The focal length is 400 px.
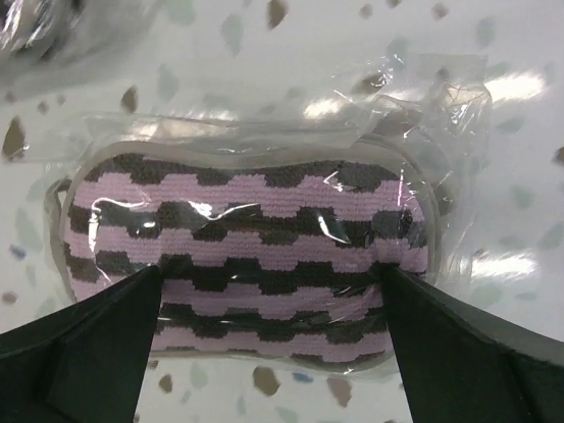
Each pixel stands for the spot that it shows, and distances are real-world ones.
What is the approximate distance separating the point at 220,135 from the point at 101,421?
13.2cm

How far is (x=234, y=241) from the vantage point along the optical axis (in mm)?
139

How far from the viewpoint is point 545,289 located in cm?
18.3

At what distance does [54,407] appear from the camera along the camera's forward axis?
0.075 metres

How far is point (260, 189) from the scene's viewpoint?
13.5cm

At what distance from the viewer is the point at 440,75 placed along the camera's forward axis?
0.570 ft

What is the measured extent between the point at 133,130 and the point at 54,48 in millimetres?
54

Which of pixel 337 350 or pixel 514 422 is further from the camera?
pixel 337 350

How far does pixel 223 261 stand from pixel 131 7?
0.438 ft

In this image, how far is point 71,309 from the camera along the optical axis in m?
0.098

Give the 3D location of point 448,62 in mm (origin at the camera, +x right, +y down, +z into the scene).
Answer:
(70, -63, 172)

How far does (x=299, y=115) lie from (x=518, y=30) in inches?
3.74

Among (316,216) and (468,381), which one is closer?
(468,381)

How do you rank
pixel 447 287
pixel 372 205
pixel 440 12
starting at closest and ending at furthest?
pixel 372 205, pixel 440 12, pixel 447 287

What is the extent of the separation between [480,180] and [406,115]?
44mm

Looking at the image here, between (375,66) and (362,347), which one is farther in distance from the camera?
(375,66)

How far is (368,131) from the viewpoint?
0.181 meters

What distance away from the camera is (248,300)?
0.143m

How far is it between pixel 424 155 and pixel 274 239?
85mm

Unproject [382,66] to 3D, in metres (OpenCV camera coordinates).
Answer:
(0.044, -0.063, 0.177)

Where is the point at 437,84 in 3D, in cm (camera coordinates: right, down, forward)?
(6.6, -5.4, 17.5)

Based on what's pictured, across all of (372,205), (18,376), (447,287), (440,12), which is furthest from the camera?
(447,287)

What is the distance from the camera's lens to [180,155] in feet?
0.466
